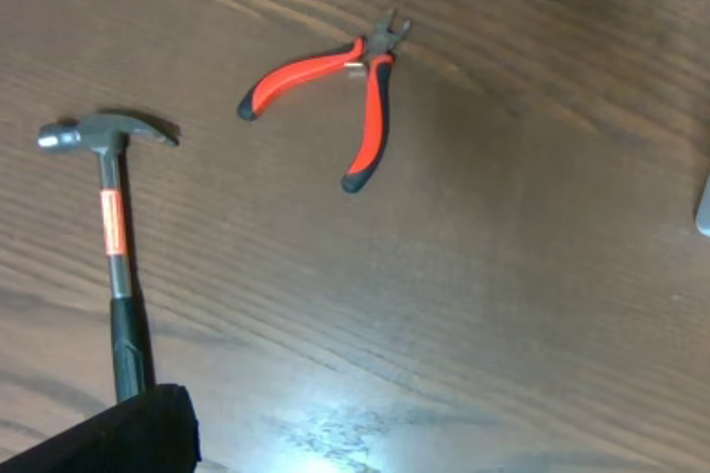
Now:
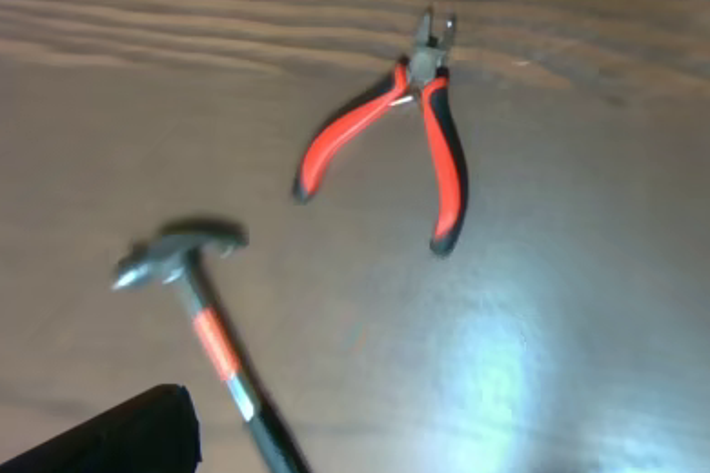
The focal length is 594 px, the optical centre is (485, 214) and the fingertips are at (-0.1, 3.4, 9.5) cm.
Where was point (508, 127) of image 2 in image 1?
[431, 111]
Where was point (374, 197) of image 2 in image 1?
[305, 133]
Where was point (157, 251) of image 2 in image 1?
[87, 126]
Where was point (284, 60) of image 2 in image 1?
[267, 11]
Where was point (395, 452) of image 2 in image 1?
[248, 370]
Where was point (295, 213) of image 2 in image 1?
[231, 130]
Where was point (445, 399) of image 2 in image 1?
[313, 326]
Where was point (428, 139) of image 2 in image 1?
[367, 96]
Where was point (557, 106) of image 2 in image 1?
[471, 107]
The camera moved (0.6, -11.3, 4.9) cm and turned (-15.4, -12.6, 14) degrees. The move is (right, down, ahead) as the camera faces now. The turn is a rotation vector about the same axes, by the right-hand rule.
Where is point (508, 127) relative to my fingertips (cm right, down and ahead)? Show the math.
In image 1: (431, 111)
Lens distortion: small
Without the rotation = (431, 111) rotated by (15.4, 12.6, -14) degrees = (516, -63)
Disparity in y = -63 - 127 = -190 px
Pixels from centre = -63 - 214 = -277 px
Depth = (focal length * move down - pixels from centre * move ahead) / disparity = (594 * (-11.3) - (-277) * 4.9) / (-190) = (-6712.2 - (-1357.3)) / (-190) = -5354.9 / (-190) = 28.2 cm
Right of the camera = (x - centre x) * depth / focal length = (508 - 485) * 28.2 / 594 = 1.1 cm
Down from the camera = (y - centre y) * depth / focal length = (127 - 214) * 28.2 / 594 = -4.1 cm
Offset = (right, down, depth) - fingertips = (1.1, -4.1, 28.2) - (-0.1, 3.4, 9.5) = (1.2, -7.5, 18.7) cm
Would closing now pinch that exact spot? no
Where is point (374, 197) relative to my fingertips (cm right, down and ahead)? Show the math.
In image 1: (305, 133)
Lens distortion: small
Without the rotation = (305, 133) rotated by (15.4, 12.6, -14) degrees = (399, 1)
Disparity in y = 1 - 197 = -196 px
Pixels from centre = 1 - 214 = -213 px
Depth = (focal length * move down - pixels from centre * move ahead) / disparity = (594 * (-11.3) - (-213) * 4.9) / (-196) = (-6712.2 - (-1043.7)) / (-196) = -5668.5 / (-196) = 28.9 cm
Right of the camera = (x - centre x) * depth / focal length = (374 - 485) * 28.9 / 594 = -5.4 cm
Down from the camera = (y - centre y) * depth / focal length = (197 - 214) * 28.9 / 594 = -0.8 cm
Offset = (right, down, depth) - fingertips = (-5.4, -0.8, 28.9) - (-0.1, 3.4, 9.5) = (-5.3, -4.2, 19.4) cm
Would closing now pinch that exact spot? no
